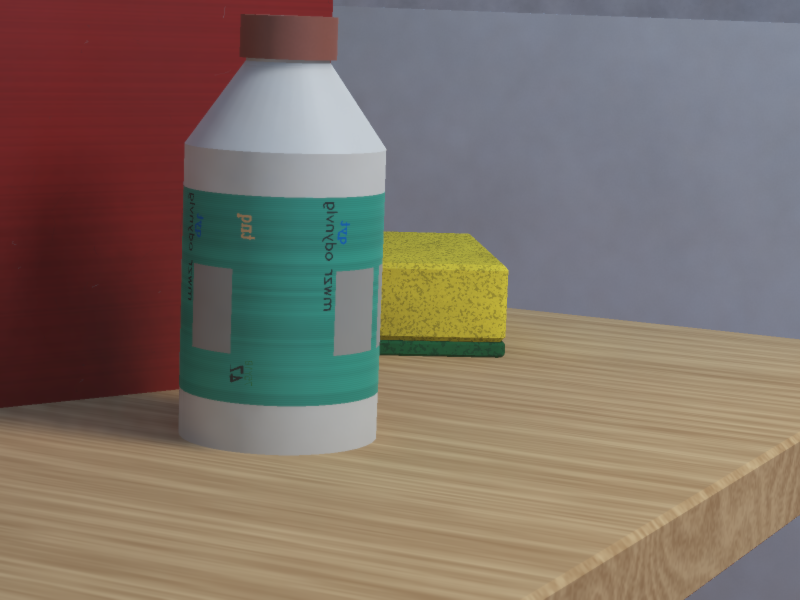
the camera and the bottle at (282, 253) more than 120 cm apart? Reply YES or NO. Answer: NO.
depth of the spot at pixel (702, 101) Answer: 113.4 cm.
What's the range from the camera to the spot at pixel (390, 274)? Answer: About 78.8 cm from the camera.
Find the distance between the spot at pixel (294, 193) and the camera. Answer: Somewhere near 60.1 cm.
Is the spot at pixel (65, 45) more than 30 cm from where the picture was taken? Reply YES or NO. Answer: YES.
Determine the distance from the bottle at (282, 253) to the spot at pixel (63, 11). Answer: Roughly 12.4 cm.
